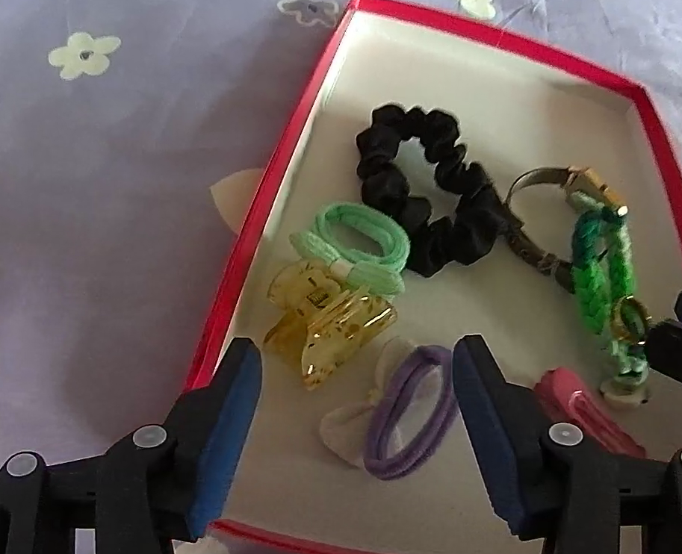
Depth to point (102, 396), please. 14.6 cm
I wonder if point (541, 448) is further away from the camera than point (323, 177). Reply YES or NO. NO
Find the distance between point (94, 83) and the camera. 20.7 cm
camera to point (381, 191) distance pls 18.4 cm
